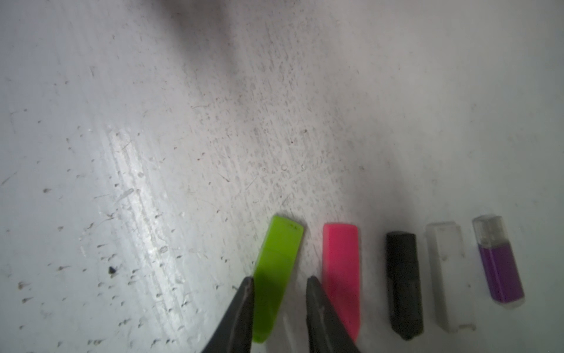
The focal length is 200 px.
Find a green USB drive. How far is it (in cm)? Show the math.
Pixel: (277, 258)
Opposite edges: (254, 274), (286, 285)
Size in the image = sqrt((286 - 254)**2 + (285 - 274)**2) = 34 px
True size ~ 1.7 cm
Distance = focal length * true size / size in the image = 200 * 1.7 / 34 = 10.0 cm
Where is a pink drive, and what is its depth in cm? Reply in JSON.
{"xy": [341, 264], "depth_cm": 10.8}
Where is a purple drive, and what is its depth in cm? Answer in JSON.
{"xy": [496, 253], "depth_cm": 12.1}
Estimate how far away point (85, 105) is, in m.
0.106
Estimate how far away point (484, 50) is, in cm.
14.7
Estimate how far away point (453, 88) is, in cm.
13.9
